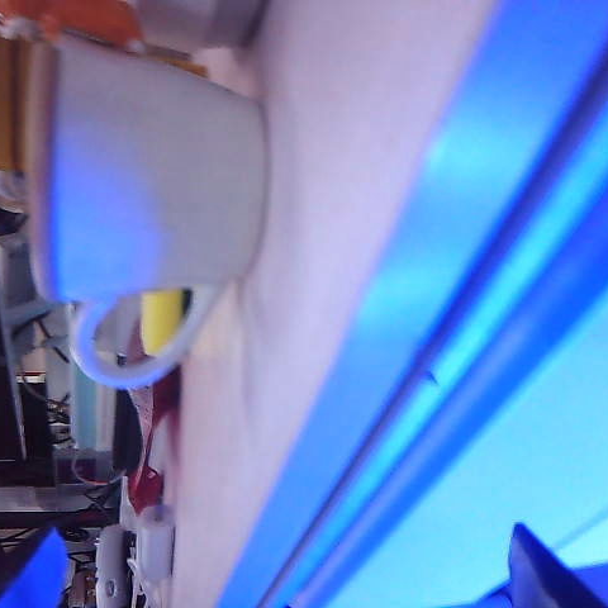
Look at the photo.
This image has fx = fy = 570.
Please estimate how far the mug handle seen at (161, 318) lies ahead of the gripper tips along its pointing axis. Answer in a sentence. The forward distance from the fingertips along the gripper's pointing direction to the mug handle seen at (161, 318) is 29.9 cm.
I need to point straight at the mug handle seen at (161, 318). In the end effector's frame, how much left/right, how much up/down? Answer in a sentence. The sideways and vertical offset from the gripper's axis to the mug handle seen at (161, 318) is 12.9 cm left and 15.6 cm down.
